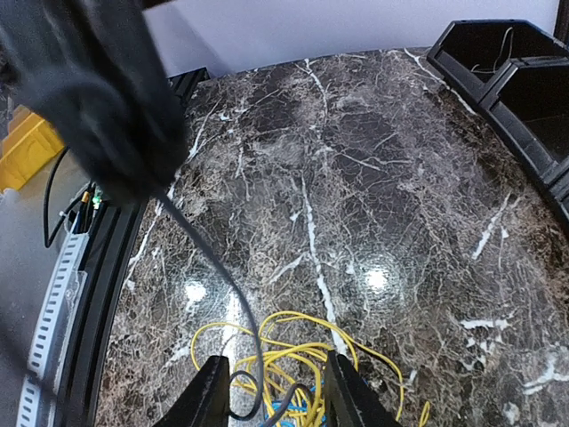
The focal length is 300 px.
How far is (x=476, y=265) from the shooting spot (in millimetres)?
202

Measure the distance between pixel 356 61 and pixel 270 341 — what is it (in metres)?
0.399

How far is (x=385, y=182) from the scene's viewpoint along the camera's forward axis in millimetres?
269

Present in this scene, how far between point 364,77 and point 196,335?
1.224ft

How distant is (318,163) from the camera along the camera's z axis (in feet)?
0.993

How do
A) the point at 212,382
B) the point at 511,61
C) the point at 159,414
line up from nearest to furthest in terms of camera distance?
the point at 212,382
the point at 159,414
the point at 511,61

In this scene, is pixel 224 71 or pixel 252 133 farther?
pixel 224 71

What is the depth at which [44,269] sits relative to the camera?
12.39 inches

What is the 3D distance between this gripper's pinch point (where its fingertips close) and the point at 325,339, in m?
0.121

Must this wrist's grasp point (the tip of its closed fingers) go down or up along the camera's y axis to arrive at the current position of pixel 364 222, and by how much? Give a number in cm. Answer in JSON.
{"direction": "up", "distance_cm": 4.5}

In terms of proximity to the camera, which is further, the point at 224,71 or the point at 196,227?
the point at 224,71

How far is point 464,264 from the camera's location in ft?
0.674

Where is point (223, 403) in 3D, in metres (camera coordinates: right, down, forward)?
(-0.017, 0.059, 0.083)

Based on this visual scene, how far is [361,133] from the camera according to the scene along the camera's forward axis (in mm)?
315

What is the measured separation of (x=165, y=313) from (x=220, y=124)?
0.252m

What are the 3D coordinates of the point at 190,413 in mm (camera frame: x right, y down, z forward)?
(-20, 47, 60)

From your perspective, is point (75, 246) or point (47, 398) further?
point (75, 246)

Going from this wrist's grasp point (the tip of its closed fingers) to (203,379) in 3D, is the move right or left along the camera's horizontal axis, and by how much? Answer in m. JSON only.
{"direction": "left", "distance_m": 0.021}

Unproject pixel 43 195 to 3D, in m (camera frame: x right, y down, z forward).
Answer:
(-0.405, -0.033, 0.423)

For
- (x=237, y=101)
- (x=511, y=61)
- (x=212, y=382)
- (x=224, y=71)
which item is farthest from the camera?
(x=224, y=71)

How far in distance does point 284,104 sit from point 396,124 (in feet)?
0.488

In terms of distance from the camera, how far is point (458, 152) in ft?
0.881

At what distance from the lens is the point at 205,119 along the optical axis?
0.405 m

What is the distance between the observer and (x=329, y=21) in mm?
433

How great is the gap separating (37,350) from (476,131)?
54.7 centimetres

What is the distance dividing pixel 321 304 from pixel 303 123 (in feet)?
0.709

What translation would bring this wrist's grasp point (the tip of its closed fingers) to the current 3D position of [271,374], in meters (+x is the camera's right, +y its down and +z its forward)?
(-0.004, 0.062, 0.103)
